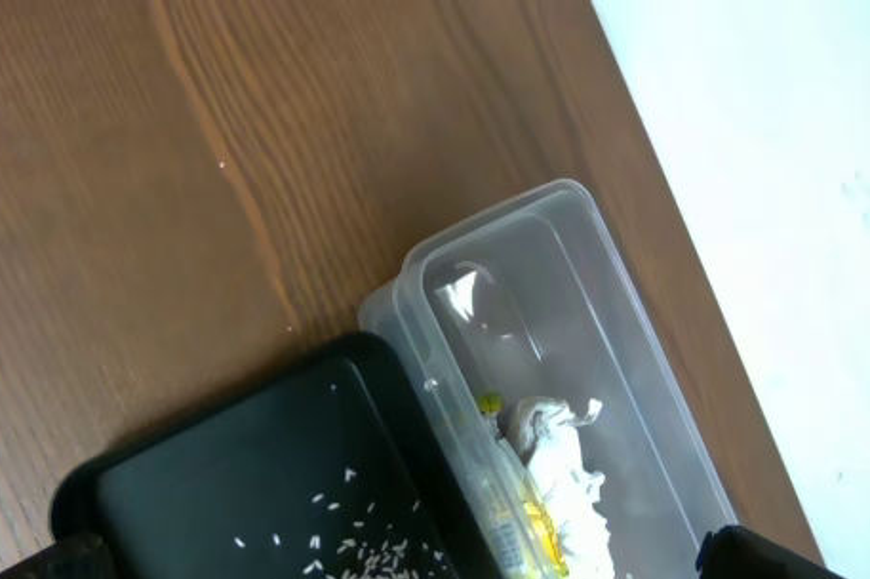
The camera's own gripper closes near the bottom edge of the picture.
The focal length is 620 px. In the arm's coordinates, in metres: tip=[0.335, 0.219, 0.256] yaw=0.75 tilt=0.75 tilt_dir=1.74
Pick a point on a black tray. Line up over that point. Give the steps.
Black tray: at (217, 482)
Spot straight below the gripper: (174, 473)
Error right in the picture: about 0.024 m
Error up in the picture: about -0.006 m
Picture right, in the arm's axes = (cos(yaw), sin(yaw)) = (cos(0.75), sin(0.75)) = (0.732, 0.682)
Picture up, in the arm's axes = (-sin(yaw), cos(yaw)) = (-0.682, 0.732)
Move = error right * picture right + error up * picture up = 0.024 * (0.732, 0.682) + (-0.006) * (-0.682, 0.732) = (0.022, 0.012) m
Target = tip + move = (0.335, 0.219) + (0.022, 0.012) = (0.357, 0.231) m
Distance to move = sqrt(0.022^2 + 0.012^2) = 0.025 m
Lined up before the move (within 0.02 m)? 0.025 >= 0.02, so no
